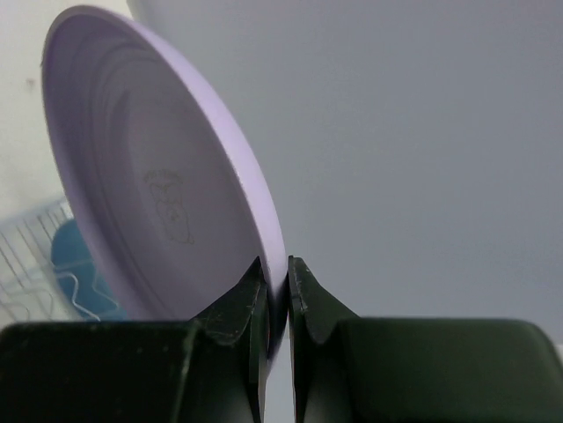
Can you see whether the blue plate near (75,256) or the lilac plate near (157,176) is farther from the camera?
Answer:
blue plate
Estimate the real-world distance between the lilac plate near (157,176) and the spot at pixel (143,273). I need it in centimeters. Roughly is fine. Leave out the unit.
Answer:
8
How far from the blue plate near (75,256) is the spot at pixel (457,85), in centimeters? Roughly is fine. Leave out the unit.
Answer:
60
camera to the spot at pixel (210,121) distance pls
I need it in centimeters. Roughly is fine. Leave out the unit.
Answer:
11
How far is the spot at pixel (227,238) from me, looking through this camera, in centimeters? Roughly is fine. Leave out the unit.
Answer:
17
